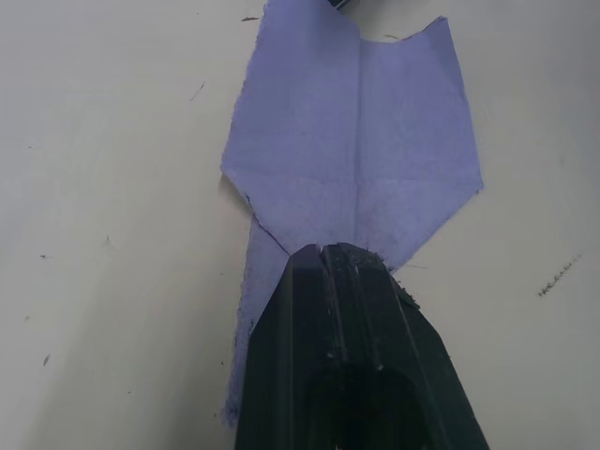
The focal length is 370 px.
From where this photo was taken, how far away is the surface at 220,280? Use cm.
Estimated at 10.2cm.
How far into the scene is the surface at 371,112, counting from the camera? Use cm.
The camera is 12.5cm from the surface at 371,112.
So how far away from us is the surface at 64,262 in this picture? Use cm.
Around 11.3cm.
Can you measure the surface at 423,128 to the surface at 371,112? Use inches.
About 0.7in apart.
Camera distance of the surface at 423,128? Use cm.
It's roughly 12.2cm from the lens.
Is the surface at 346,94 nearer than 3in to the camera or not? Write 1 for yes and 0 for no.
0
